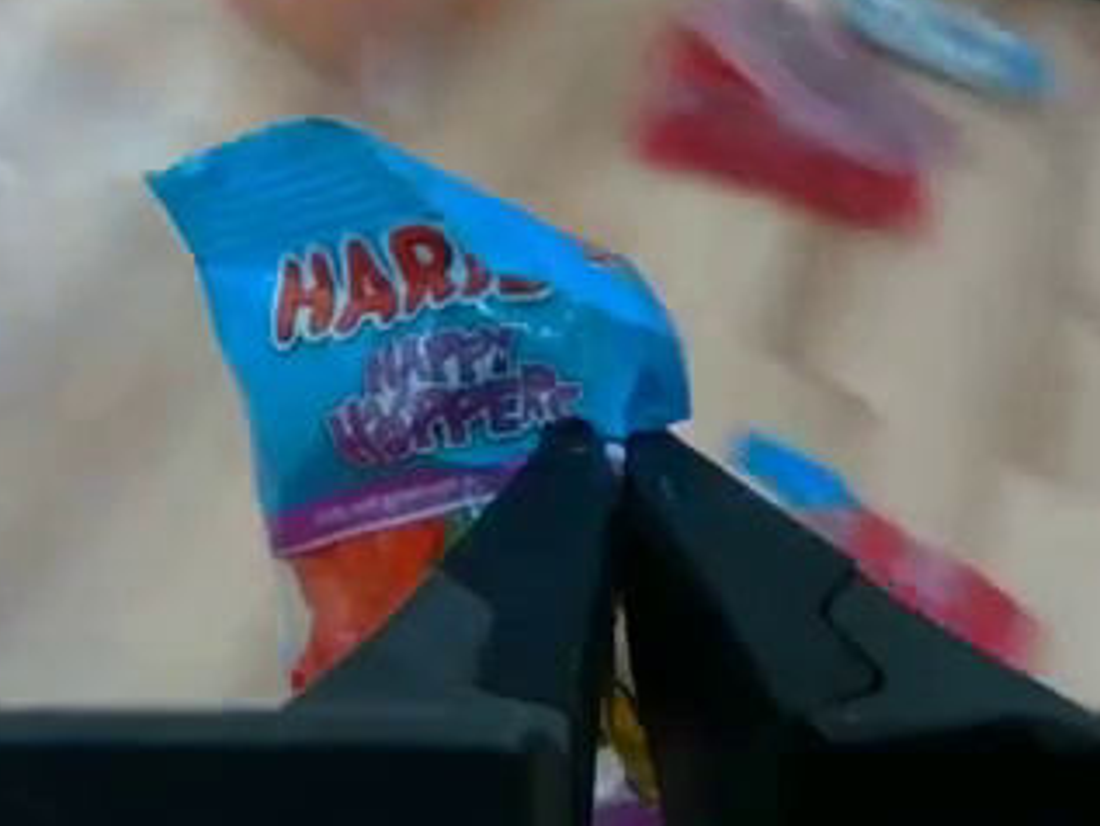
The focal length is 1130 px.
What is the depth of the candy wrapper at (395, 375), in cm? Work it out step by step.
Actual size: about 4.4 cm
Opposite edges: (250, 416), (658, 302)
Size in pixels = sqrt((658 - 250)^2 + (416 - 302)^2) = 424 px
Distance = focal length * actual size / size in pixels = 1130 * 4.4 / 424 = 11.7 cm
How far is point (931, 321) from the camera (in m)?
0.39
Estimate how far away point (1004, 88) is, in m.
0.46
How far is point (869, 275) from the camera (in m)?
0.39
